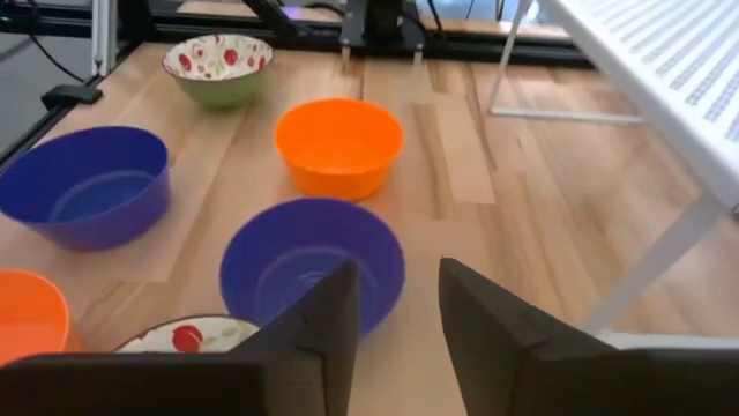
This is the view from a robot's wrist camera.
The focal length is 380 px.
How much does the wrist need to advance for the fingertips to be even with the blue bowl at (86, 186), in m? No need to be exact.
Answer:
0.23 m along the approach axis.
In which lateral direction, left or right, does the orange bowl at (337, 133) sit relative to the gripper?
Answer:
My answer: left.
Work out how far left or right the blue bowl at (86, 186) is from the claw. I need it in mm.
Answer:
My estimate is 268 mm to the left.
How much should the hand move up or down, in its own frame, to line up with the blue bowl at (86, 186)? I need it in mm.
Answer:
You'd move 42 mm down.
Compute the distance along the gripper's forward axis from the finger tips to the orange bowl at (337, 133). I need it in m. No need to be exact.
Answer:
Approximately 0.31 m.
